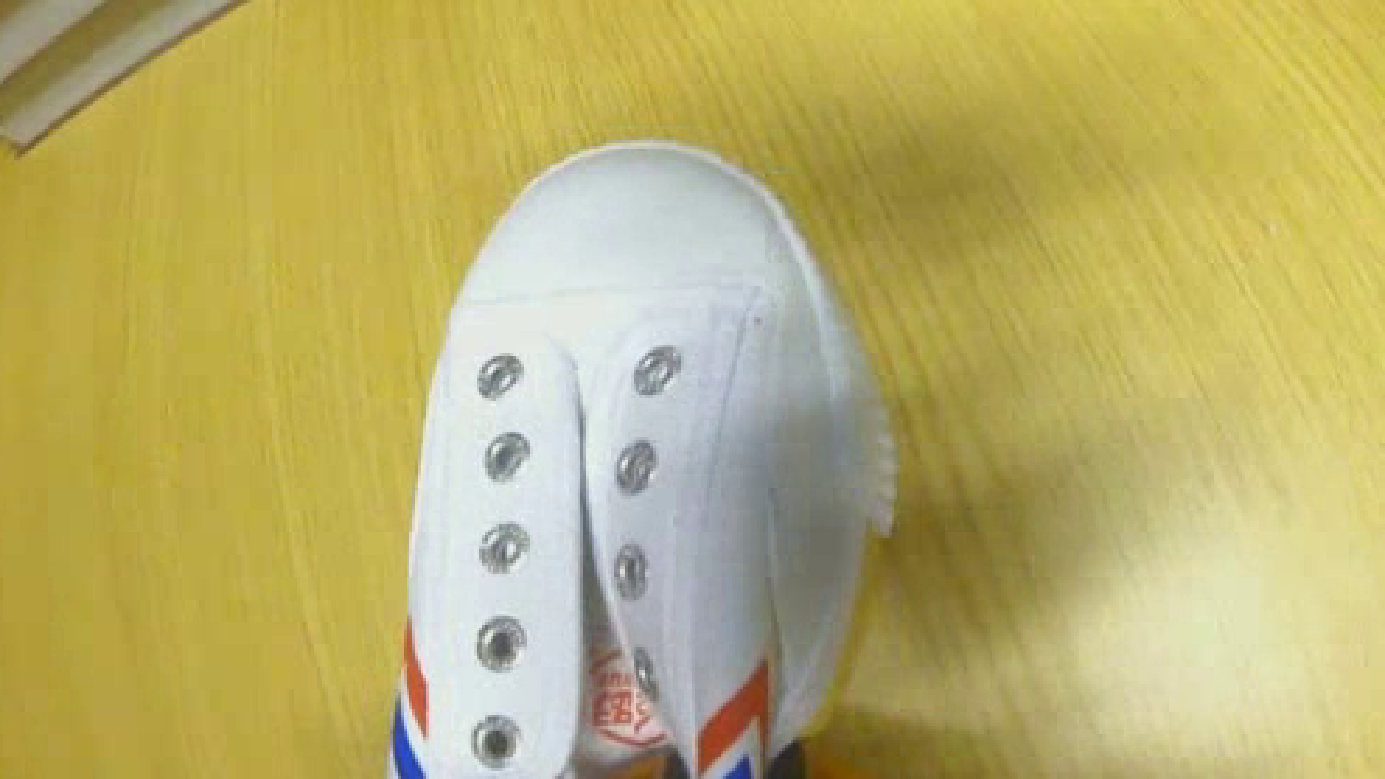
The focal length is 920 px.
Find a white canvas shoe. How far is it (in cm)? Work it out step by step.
Position in the image: (651, 505)
Edges: (413, 544), (853, 596)
Apparent size = √((853 − 413)² + (596 − 544)²) = 443 px
True size ≈ 7.8 cm
Distance from the camera = focal length × true size / apparent size = 920 × 7.8 / 443 = 16.2 cm
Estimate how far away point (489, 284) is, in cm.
17.3
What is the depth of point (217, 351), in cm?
25.8
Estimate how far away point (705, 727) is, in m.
0.135
